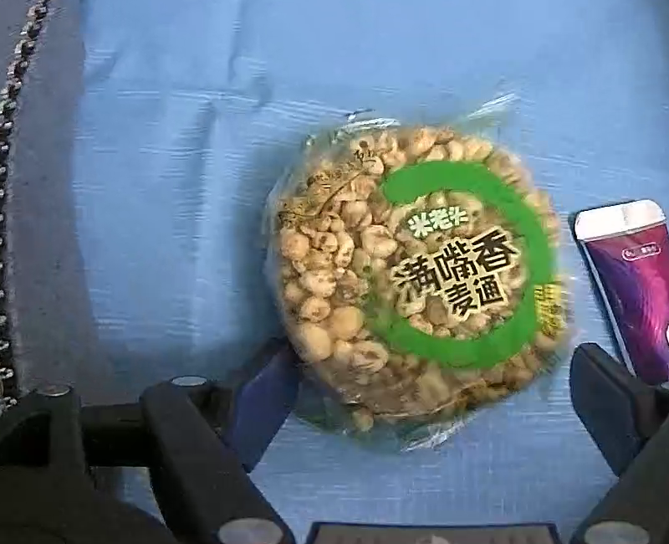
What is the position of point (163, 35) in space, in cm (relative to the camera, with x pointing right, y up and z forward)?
(-5.9, 7.6, 19.2)

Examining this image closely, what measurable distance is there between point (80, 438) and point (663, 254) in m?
0.19

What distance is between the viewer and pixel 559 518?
17.3 centimetres

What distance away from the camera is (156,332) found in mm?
165

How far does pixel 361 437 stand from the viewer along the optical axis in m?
0.17

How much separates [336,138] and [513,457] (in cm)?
10.7

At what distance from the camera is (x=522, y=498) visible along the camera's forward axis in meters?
0.17

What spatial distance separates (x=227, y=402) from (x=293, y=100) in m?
0.12

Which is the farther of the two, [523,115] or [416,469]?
[523,115]

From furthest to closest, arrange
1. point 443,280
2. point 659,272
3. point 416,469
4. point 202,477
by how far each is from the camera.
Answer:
point 659,272, point 416,469, point 443,280, point 202,477

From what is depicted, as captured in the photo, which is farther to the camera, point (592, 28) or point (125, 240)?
point (592, 28)

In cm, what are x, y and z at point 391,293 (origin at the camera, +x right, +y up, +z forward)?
(1.3, -0.5, 14.6)

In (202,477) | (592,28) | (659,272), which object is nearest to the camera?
(202,477)

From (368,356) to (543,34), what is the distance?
6.43 inches

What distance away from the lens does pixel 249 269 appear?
175 mm

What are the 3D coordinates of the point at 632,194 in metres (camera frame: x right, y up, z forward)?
(0.113, 0.028, 0.217)

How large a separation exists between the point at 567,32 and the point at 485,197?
12.6 cm

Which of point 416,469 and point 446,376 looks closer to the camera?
point 446,376

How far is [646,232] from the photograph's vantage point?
0.20m

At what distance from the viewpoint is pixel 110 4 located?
7.57 inches

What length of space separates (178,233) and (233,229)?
16mm

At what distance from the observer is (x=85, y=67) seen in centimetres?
18.3

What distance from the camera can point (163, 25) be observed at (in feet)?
0.63
